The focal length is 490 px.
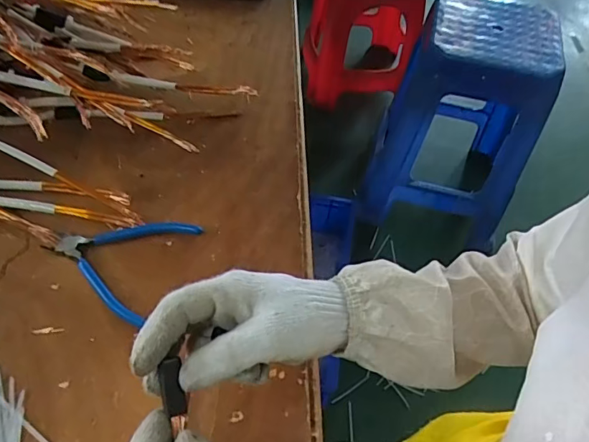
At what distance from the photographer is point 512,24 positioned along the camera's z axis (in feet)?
3.992

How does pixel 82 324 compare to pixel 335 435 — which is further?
pixel 335 435

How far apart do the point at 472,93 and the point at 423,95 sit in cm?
10.9

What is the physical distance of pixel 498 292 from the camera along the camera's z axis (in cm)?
39.3

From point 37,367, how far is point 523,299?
401mm

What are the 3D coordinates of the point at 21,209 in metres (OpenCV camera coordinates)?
(-0.273, -0.012, 0.491)

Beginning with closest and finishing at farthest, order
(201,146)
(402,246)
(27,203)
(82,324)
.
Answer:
(82,324) < (27,203) < (201,146) < (402,246)

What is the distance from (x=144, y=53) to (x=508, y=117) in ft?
4.220

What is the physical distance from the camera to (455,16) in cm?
119.8

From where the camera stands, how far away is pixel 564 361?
0.263m

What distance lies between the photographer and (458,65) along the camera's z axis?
1.072m

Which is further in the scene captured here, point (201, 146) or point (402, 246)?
point (402, 246)

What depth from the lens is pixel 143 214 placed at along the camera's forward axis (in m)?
0.512

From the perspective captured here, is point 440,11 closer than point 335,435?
No

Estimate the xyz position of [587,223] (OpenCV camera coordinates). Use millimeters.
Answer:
(195, 2, 331)

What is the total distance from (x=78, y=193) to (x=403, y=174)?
3.307 ft

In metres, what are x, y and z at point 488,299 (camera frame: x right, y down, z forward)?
(0.152, 0.062, 0.387)

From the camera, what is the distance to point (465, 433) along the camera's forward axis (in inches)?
18.71

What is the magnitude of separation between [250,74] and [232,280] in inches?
16.38

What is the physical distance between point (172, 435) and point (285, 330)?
0.296 ft

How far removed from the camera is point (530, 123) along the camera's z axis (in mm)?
1275

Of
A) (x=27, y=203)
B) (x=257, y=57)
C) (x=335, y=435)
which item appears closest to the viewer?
(x=27, y=203)

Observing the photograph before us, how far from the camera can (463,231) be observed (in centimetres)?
143.2
